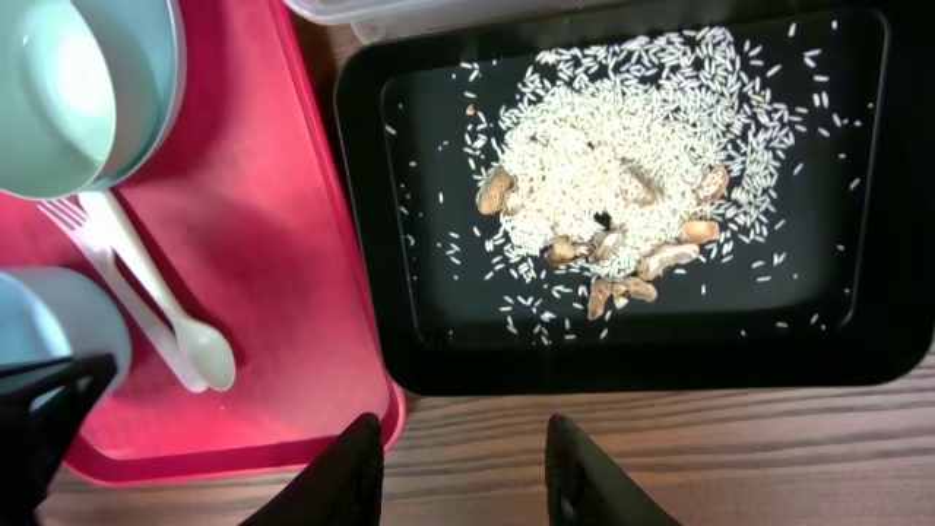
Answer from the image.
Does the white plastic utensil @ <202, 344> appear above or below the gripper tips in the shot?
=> above
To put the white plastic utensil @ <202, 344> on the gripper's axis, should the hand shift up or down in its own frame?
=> down
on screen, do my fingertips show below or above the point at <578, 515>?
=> above
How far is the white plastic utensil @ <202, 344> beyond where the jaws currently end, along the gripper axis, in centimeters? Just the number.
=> 19.2
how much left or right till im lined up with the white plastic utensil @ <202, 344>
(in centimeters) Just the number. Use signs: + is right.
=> -17.6
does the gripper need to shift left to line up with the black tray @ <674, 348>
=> no
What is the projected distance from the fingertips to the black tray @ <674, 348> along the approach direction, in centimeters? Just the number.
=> 15.7
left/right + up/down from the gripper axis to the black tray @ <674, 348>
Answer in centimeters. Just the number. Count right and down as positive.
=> [12.1, 8.8]
